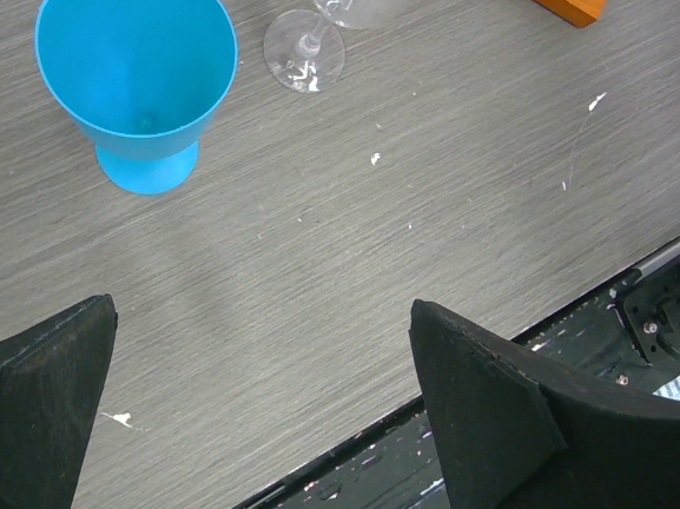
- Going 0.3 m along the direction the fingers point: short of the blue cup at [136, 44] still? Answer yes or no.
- No.
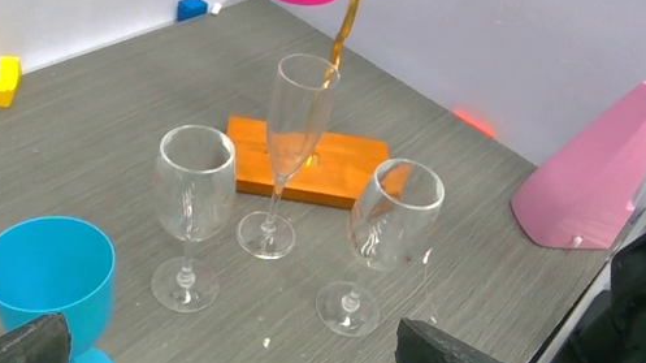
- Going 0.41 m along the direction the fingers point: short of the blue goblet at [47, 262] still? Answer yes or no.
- No.
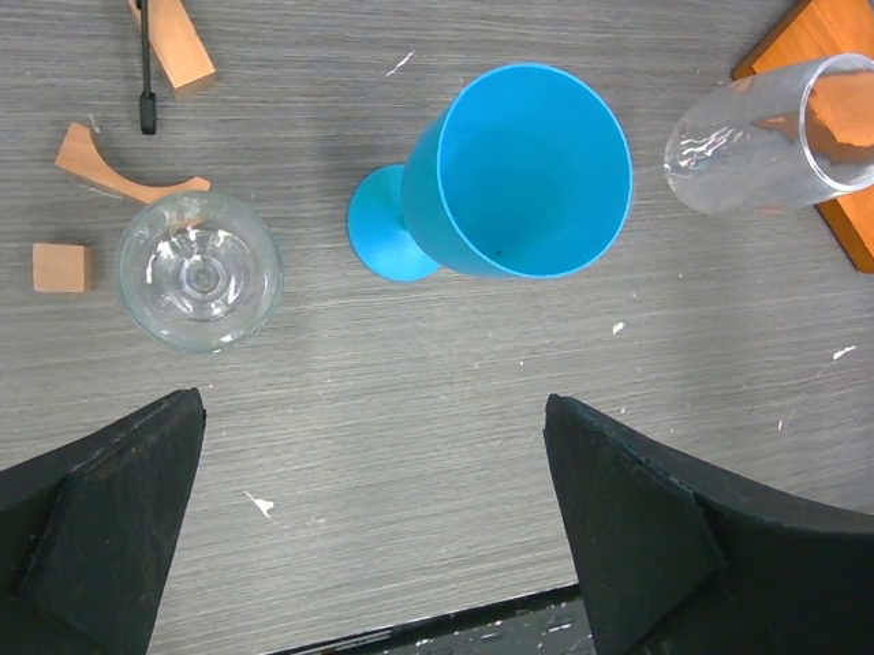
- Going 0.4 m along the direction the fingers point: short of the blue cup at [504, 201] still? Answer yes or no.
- No.
